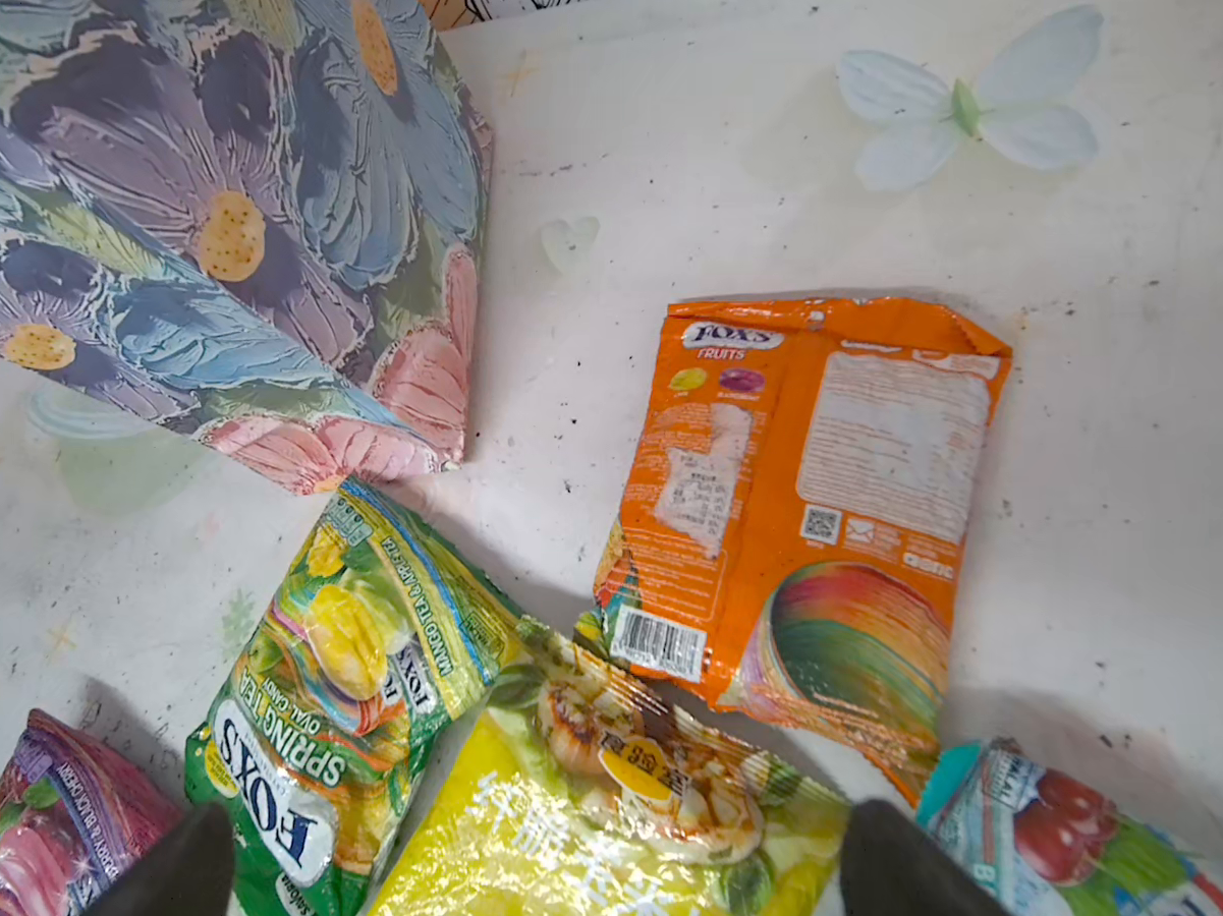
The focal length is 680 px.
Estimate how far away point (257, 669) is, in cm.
30.0
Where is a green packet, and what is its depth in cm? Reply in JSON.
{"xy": [377, 652], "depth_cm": 28.4}
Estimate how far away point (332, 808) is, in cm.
27.3
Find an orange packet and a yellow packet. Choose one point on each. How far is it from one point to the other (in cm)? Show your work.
Orange packet: at (784, 555), depth ≈ 23.6 cm
Yellow packet: at (614, 868), depth ≈ 22.2 cm
Gap in the image plane ≈ 11.0 cm
Depth gap = 23.6 - 22.2 = 1.4 cm
Straight-line distance = √(gap in the image plane² + depth gap²) = √(11.0² + 1.4²) = 11.1 cm
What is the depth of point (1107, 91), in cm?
28.2
